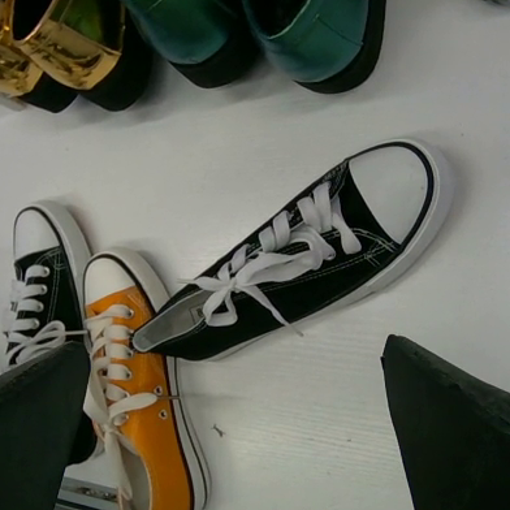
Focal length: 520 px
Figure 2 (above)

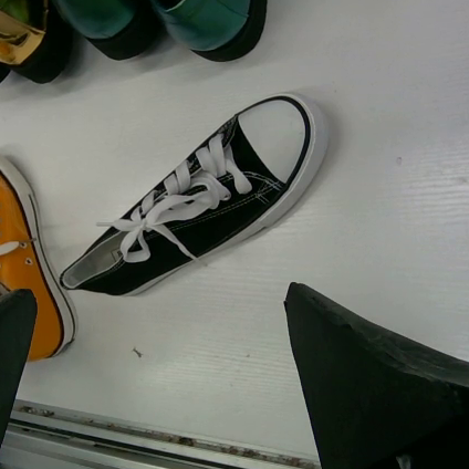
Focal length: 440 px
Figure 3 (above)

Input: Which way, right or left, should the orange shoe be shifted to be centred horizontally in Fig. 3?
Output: Right.
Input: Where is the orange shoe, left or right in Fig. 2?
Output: Left.
